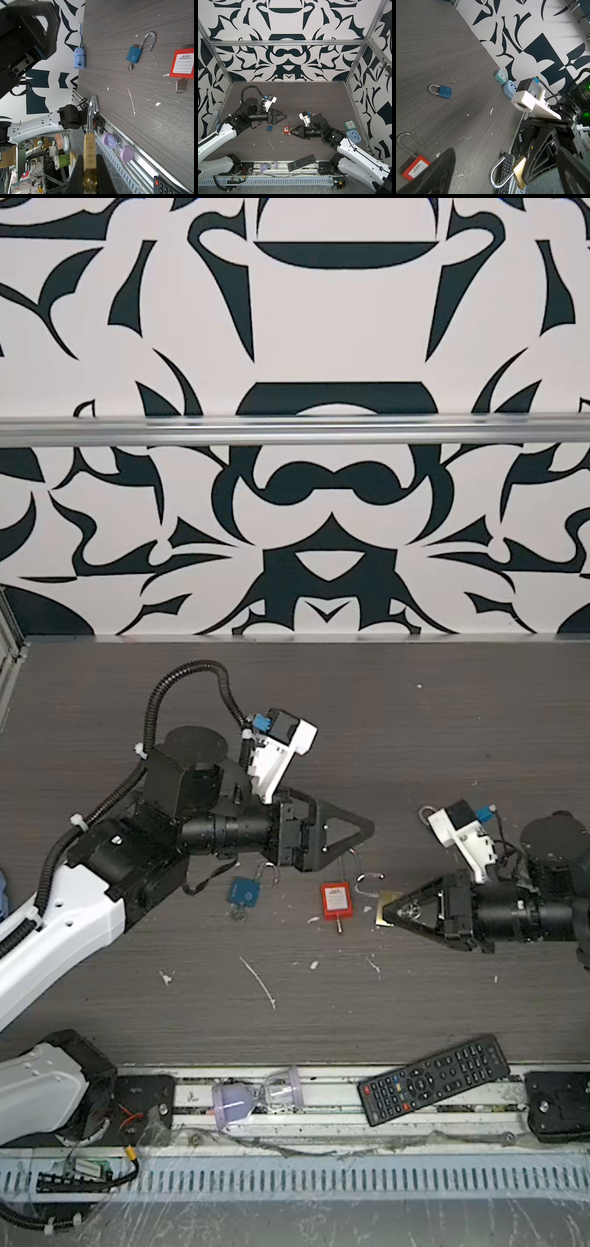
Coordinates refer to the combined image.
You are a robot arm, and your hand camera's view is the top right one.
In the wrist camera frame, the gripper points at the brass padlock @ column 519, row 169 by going down.
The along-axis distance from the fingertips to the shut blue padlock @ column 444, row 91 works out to 0.253m.
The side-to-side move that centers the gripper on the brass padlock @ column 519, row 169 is 0.023m to the right.
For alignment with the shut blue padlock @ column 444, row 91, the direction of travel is left.
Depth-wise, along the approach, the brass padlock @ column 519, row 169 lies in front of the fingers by 0.035m.
